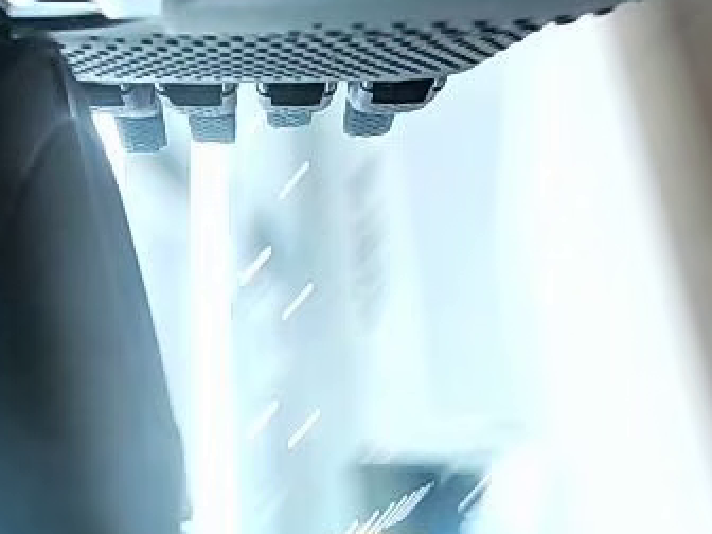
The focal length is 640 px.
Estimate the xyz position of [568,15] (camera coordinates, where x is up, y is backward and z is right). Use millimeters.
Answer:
(27, -73, 22)

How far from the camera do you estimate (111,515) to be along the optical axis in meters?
0.063

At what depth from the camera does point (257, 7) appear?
0.198ft

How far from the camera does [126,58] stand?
73mm

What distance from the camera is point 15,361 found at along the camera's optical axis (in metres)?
0.050

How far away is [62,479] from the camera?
57 mm

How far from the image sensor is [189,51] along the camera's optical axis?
7.3 cm

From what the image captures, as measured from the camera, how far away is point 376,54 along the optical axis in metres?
0.080

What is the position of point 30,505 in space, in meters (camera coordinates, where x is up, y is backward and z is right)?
(-0.022, -0.056, -0.030)

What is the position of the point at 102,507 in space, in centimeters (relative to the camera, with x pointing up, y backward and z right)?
(-2.4, -6.2, -2.6)

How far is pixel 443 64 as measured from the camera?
8.7cm

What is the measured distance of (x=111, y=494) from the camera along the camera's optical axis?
0.206ft
